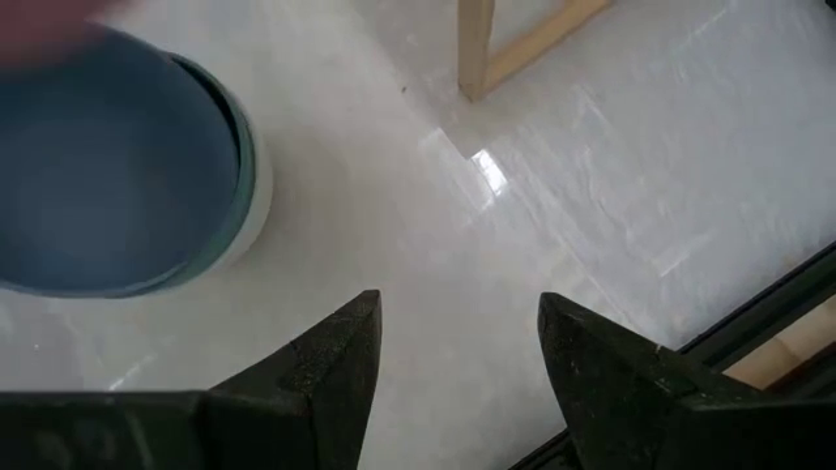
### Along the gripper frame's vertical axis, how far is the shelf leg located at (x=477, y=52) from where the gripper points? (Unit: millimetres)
up: 72 millimeters

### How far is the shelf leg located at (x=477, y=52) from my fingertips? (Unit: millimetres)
199 millimeters

